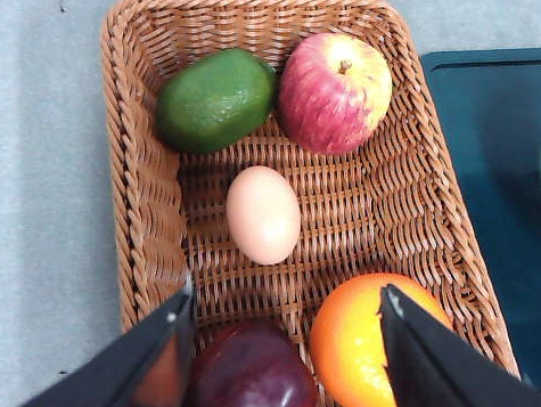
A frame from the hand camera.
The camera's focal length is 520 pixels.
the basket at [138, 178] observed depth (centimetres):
28.3
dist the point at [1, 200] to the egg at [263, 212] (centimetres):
16.3
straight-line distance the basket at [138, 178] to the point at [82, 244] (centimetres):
7.2
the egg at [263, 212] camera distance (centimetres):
29.8
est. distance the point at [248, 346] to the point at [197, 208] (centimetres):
10.9
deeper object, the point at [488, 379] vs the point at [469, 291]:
point at [469, 291]
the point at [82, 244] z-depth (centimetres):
32.5
